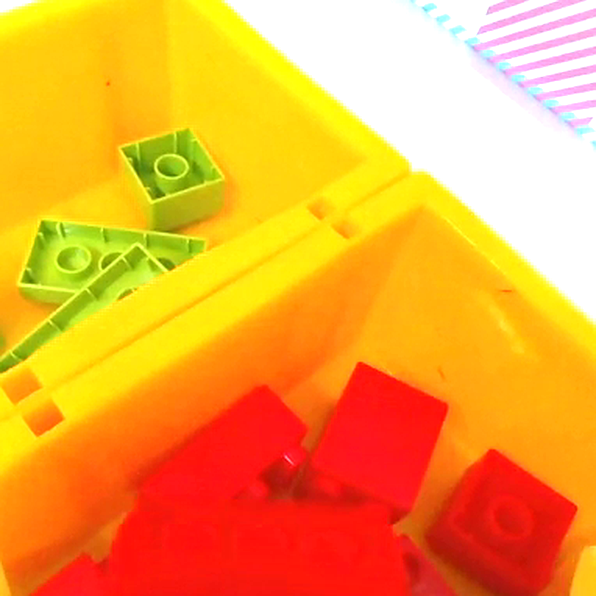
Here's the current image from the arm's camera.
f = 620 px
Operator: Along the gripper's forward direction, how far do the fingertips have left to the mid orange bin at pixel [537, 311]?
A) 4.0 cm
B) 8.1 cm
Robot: B) 8.1 cm
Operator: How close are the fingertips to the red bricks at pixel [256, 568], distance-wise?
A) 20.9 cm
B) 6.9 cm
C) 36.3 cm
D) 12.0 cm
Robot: B) 6.9 cm
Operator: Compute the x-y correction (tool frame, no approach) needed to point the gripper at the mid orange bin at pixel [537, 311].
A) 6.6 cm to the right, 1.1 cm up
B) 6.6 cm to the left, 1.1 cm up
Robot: A) 6.6 cm to the right, 1.1 cm up
